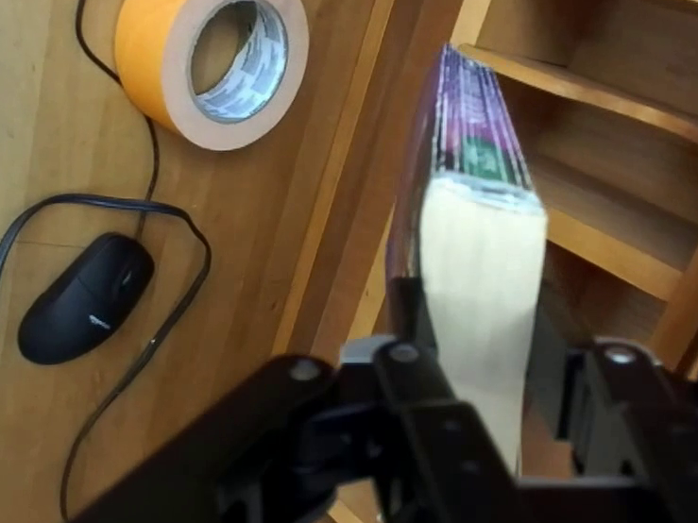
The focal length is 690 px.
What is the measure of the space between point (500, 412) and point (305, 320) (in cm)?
51.9

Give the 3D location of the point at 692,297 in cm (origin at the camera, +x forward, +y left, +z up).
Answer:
(34.0, -16.8, -1.8)

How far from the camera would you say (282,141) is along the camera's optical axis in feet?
1.85

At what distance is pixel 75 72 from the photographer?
40.6cm

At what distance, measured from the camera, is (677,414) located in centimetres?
10.2

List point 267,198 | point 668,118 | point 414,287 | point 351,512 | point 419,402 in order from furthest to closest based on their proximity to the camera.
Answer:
point 267,198
point 351,512
point 668,118
point 414,287
point 419,402

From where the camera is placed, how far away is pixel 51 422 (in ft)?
1.73

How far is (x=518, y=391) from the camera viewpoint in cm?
16.6

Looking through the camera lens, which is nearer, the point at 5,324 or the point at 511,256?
the point at 511,256

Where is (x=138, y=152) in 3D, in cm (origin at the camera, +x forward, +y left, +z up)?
(46.6, 14.2, 7.4)

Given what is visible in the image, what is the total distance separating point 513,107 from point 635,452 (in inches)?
16.14

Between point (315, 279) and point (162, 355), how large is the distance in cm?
15.9

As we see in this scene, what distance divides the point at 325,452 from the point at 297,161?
0.48 m

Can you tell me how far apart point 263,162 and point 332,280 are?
0.16m

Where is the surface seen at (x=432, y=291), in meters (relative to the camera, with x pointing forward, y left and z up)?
(0.164, -0.020, -0.007)

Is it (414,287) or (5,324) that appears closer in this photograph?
(414,287)

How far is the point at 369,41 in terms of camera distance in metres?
0.57

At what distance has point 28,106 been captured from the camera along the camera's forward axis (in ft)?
1.30

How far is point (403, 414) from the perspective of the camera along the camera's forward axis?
0.328ft

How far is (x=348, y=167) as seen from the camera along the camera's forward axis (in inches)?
24.25

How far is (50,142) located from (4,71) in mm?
53

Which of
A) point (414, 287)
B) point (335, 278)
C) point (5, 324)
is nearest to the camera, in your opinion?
point (414, 287)
